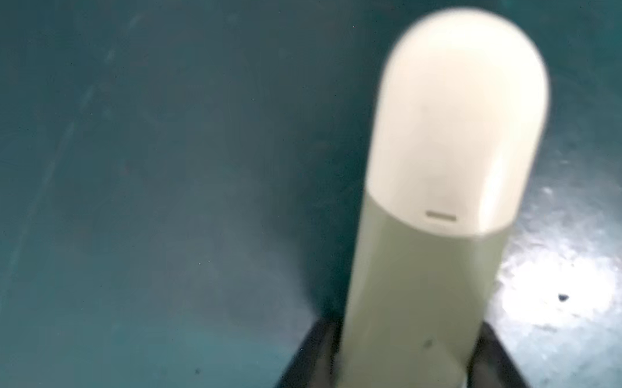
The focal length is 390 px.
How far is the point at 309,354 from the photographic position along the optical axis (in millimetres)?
89

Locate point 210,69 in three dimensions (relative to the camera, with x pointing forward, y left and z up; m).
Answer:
(0.079, 0.018, 0.023)

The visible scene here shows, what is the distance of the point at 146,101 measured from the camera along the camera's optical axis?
0.085 m

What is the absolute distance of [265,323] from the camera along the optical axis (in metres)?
0.102

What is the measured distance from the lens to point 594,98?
0.206 feet

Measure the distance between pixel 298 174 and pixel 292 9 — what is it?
3.1 centimetres

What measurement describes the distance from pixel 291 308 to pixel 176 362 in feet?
0.109

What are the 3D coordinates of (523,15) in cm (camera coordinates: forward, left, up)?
(6.0, -3.8, 3.0)

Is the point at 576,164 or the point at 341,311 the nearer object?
the point at 576,164

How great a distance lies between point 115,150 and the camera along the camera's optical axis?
91 mm

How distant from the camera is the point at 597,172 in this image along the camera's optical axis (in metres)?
0.068

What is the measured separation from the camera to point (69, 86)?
8.7cm

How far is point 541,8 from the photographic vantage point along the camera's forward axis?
5.9cm

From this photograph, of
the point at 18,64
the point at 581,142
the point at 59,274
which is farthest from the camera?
the point at 59,274

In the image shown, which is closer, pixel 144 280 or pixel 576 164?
pixel 576 164

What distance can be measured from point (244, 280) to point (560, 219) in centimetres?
7.1

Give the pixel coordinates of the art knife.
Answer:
[448, 161]

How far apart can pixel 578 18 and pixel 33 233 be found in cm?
12.1
